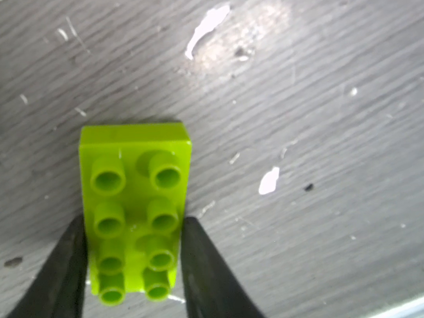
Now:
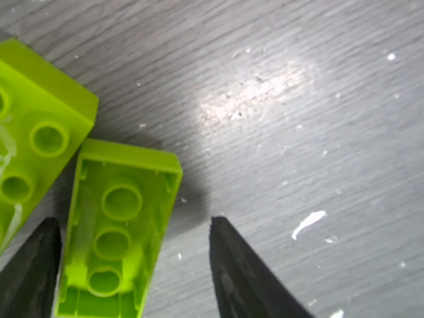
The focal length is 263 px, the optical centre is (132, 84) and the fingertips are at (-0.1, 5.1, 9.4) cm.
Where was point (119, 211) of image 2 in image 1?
out of view
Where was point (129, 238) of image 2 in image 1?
out of view
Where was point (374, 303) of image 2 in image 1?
[318, 153]
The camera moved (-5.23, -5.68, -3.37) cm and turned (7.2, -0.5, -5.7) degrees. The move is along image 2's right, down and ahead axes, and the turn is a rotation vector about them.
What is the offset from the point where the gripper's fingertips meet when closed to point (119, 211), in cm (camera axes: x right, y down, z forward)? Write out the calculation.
Match in image 1: out of view, so can't triangulate
Depth ≈ 8.6 cm
Right of the camera ≈ -0.4 cm
Down from the camera ≈ 3.9 cm
From the fingertips = (right, down, depth) − fingertips = (-0.4, 3.9, 8.6) − (-0.1, 5.1, 9.4) = (-0.3, -1.2, -0.8) cm
Between the fingers? maybe
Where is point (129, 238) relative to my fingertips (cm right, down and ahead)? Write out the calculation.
Match in image 1: out of view, so can't triangulate
Depth ≈ 8.7 cm
Right of the camera ≈ -0.1 cm
Down from the camera ≈ 4.8 cm
From the fingertips = (right, down, depth) − fingertips = (-0.1, 4.8, 8.7) − (-0.1, 5.1, 9.4) = (0.0, -0.3, -0.7) cm
Between the fingers? yes
